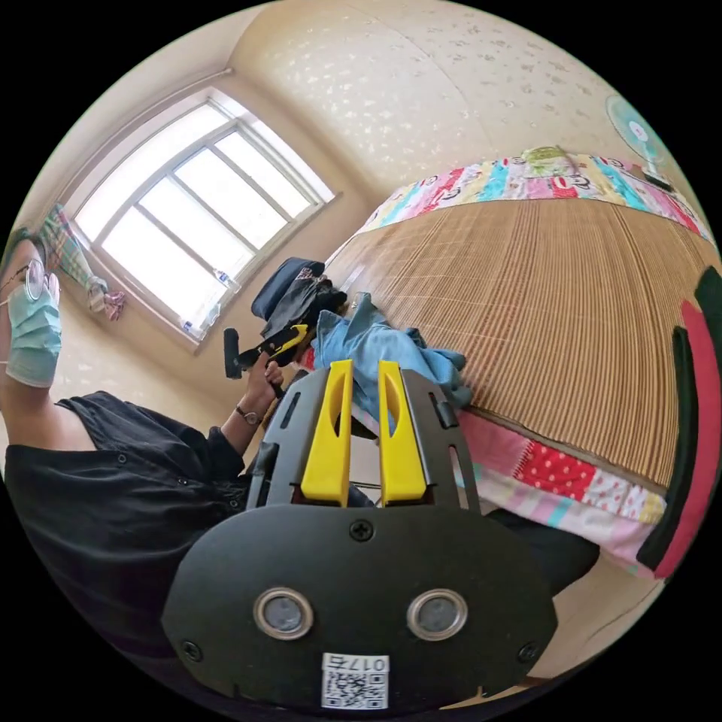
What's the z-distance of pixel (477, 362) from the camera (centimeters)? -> Roughly 39 cm.
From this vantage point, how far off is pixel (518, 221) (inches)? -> Looks like 20 in.
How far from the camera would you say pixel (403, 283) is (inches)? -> Around 27 in.
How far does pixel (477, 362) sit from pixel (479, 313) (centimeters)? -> My estimate is 14 cm.
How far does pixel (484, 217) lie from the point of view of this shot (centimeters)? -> Depth: 62 cm.
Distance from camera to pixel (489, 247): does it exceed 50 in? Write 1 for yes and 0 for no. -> 0
